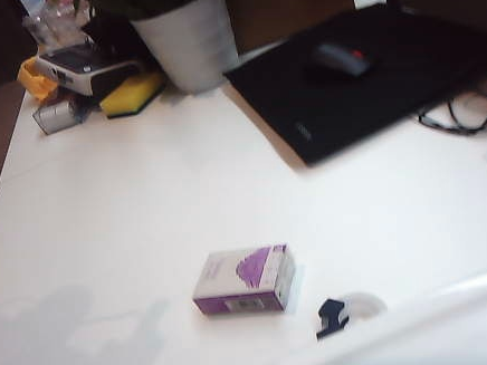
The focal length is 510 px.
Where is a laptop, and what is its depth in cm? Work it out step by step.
Pixel: (379, 79)
Opposite edges: (255, 124), (459, 24)
Span in pixels = √((459 − 255)² + (124 − 24)²) = 227 px
True span ≈ 30.9 cm
Distance = focal length × true span / span in pixels = 510 × 30.9 / 227 = 69.4 cm
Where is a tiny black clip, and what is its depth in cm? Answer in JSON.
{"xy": [331, 315], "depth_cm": 37.0}
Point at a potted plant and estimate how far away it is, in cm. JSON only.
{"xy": [185, 35], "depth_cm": 80.9}
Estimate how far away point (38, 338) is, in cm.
48.4
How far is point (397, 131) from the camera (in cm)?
57.6
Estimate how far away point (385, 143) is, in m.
0.56
